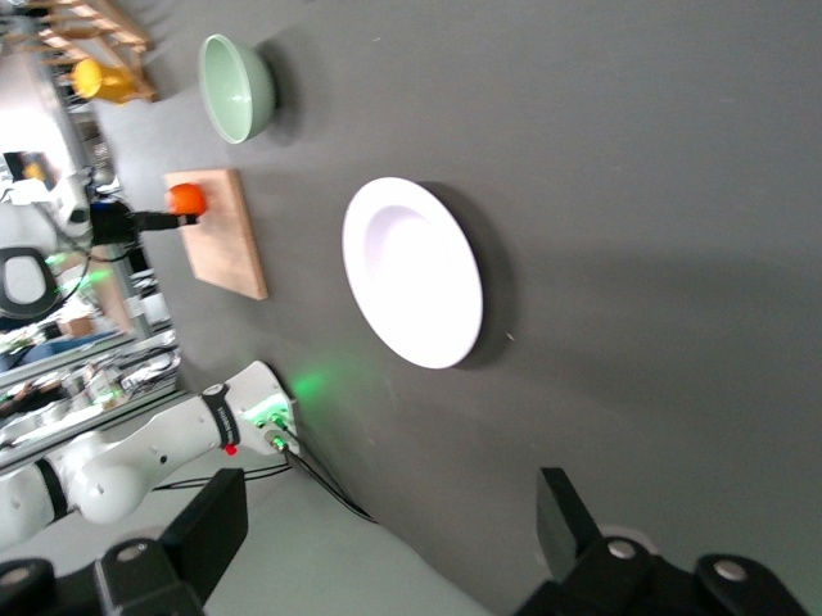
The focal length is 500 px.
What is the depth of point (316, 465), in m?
1.03
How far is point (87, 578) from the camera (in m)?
0.10
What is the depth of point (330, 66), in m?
0.56
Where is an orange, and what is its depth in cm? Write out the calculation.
Pixel: (186, 200)
Edge pixels: (166, 199), (206, 199)
Span in the image = 206 − 166 = 40 px
Actual span ≈ 7.0 cm
Depth = focal length × actual span ÷ span in the image = 500 × 7.0 ÷ 40 = 87.5 cm
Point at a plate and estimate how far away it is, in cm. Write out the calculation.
Pixel: (412, 273)
Edge pixels: (375, 179), (450, 366)
Span in the image = √((450 − 375)² + (366 − 179)²) = 201 px
Actual span ≈ 21.6 cm
Depth = focal length × actual span ÷ span in the image = 500 × 21.6 ÷ 201 = 53.7 cm
